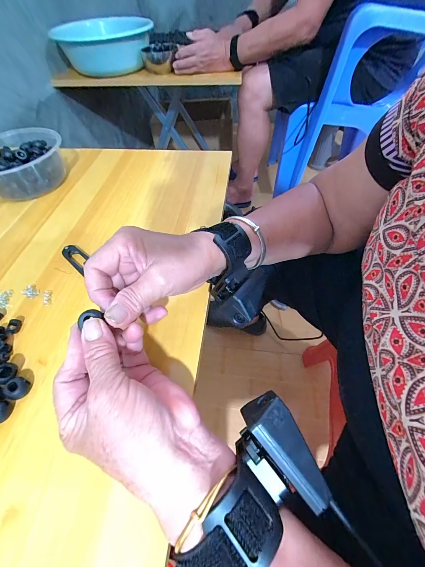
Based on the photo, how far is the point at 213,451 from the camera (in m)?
0.150

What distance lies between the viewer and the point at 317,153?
1.094 m

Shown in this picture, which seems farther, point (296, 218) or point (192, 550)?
point (296, 218)

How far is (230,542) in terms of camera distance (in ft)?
0.389

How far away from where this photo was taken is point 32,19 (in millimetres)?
602

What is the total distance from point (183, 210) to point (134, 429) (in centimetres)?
27.5

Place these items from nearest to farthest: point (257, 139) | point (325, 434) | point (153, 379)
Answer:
point (153, 379), point (325, 434), point (257, 139)

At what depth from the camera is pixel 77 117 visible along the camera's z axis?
78.4 cm

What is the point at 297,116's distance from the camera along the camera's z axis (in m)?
0.694

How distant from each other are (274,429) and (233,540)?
0.057 metres

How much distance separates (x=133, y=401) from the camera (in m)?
0.137

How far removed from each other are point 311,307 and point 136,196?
32.8 centimetres

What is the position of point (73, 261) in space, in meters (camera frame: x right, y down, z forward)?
(-0.168, -0.027, 0.291)

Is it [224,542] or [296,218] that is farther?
[296,218]

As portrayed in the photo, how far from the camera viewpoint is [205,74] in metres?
0.617

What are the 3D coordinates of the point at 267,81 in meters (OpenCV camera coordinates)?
(0.145, -0.532, 0.634)

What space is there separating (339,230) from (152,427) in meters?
0.274

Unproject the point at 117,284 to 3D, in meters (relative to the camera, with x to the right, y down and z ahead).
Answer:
(-0.077, 0.001, 0.196)

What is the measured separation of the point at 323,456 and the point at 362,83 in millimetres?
941

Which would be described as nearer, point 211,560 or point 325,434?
point 211,560

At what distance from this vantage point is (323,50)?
0.602m

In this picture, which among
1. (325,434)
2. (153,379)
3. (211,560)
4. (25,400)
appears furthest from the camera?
(325,434)

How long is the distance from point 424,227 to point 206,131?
1.112 metres
